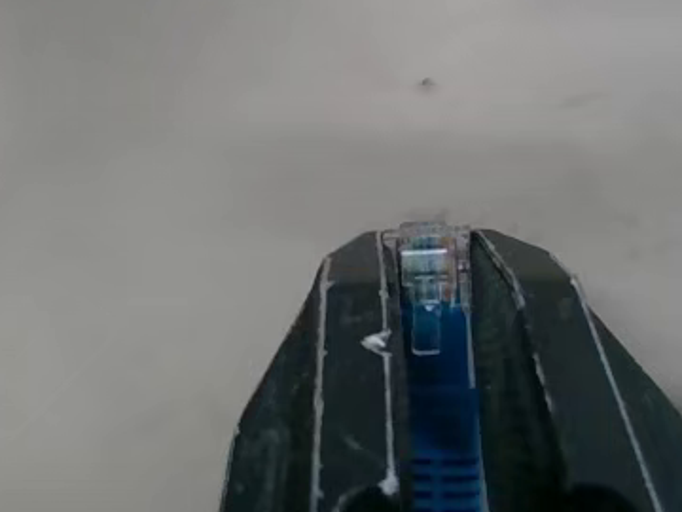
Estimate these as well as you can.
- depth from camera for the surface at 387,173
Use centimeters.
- 10.5cm
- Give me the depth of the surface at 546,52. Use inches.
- 4.2in
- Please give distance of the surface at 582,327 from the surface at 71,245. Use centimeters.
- 6.8cm
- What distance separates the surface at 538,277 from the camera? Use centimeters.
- 7.8cm
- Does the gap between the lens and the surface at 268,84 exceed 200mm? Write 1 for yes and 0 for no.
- 0
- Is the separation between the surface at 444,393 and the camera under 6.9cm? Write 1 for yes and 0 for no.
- 0
